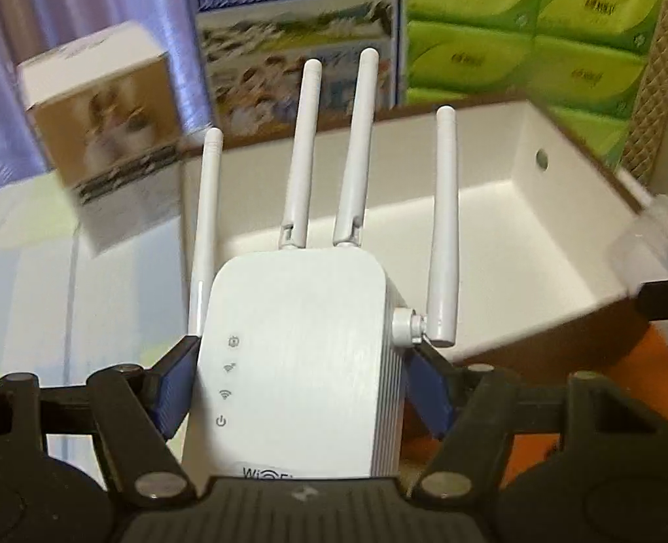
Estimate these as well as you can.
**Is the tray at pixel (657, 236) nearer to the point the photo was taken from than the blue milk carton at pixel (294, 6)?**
Yes

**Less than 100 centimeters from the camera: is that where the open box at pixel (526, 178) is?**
Yes

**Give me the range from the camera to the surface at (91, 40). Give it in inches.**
Roughly 15.9 inches

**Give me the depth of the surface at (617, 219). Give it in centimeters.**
Roughly 36.0 centimeters

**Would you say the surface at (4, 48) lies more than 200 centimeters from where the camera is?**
No

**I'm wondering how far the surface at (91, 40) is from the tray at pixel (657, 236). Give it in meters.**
Roughly 0.500 meters

